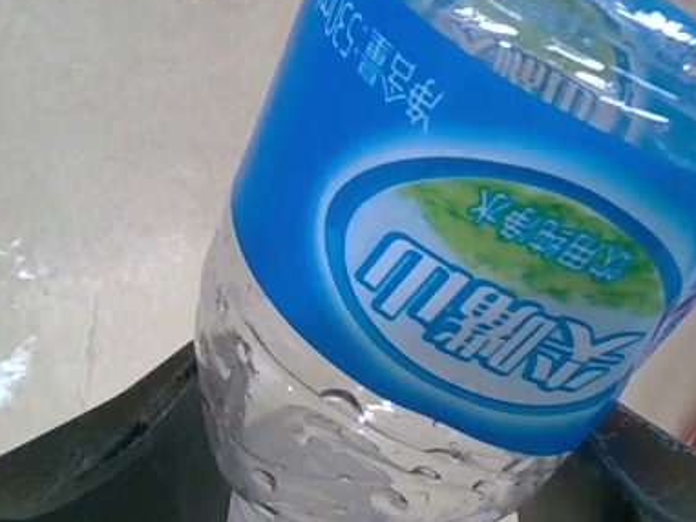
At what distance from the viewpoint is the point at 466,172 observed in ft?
0.231

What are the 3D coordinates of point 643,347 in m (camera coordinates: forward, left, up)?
(0.082, -0.031, -0.009)

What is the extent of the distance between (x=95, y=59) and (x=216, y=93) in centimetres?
4.4

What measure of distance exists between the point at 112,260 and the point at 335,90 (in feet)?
0.768

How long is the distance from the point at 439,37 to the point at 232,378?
0.053m

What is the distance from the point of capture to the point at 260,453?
10.4cm

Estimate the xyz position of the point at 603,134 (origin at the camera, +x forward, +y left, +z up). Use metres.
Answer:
(0.064, -0.022, 0.011)

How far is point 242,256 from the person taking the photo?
0.094 m

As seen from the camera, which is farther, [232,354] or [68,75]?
[68,75]

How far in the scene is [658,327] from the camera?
80 mm

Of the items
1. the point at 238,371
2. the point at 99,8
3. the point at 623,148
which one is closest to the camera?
the point at 623,148

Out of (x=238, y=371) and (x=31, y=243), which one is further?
(x=31, y=243)

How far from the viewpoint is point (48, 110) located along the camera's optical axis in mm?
289

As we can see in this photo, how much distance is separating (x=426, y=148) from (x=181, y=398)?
0.056 metres

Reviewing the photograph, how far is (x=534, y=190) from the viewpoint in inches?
2.69

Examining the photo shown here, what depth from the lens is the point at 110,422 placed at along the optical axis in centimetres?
10.0

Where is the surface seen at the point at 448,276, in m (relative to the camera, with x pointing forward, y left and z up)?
(0.075, -0.010, -0.001)

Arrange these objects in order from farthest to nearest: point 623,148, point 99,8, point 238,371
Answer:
point 99,8 > point 238,371 > point 623,148

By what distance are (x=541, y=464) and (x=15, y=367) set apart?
0.250m

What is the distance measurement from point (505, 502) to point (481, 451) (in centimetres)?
1.2

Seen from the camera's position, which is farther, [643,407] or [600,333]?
[643,407]

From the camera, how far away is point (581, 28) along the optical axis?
6.6 cm

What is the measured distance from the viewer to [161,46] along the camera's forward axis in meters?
0.287
